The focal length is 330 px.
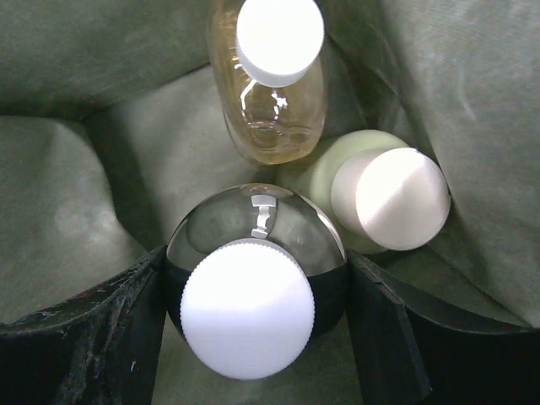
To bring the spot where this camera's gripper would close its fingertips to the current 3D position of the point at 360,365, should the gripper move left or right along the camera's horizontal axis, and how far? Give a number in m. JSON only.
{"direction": "right", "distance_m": 0.035}

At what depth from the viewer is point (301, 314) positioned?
8.7 cm

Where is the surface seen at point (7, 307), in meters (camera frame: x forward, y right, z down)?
(0.151, -0.122, 0.047)

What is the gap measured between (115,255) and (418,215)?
0.174 metres

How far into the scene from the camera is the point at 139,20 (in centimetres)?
16.6

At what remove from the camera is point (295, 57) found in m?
0.114

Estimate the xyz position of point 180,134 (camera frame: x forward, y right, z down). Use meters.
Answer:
(0.284, -0.077, -0.061)

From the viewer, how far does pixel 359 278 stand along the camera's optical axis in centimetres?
11.3

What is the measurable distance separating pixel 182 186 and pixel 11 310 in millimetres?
159

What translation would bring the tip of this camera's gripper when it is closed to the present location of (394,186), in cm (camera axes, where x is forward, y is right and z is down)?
(0.1, 6.0, -2.9)

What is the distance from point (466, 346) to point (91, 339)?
7.8cm

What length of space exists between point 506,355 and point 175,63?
0.828 ft

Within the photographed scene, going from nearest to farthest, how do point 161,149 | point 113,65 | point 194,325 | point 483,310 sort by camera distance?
point 194,325 → point 483,310 → point 113,65 → point 161,149

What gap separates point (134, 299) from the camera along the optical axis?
10.0cm

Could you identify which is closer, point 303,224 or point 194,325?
point 194,325

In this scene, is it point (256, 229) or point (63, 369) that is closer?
point (63, 369)

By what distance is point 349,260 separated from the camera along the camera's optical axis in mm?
128

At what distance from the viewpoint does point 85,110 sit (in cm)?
24.2

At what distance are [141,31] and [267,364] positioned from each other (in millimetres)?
176

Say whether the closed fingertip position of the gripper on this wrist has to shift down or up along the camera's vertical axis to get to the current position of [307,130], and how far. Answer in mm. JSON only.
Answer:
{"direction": "up", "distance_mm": 56}

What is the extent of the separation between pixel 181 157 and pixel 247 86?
0.163m

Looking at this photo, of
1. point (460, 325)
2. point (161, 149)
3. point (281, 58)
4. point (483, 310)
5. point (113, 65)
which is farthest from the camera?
point (161, 149)

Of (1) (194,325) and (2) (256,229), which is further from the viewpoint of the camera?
(2) (256,229)

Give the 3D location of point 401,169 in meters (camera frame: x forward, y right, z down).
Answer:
(0.149, 0.059, -0.016)

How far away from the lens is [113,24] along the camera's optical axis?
0.158m

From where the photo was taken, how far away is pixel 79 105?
0.224m

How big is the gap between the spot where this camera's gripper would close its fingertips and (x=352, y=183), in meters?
0.052
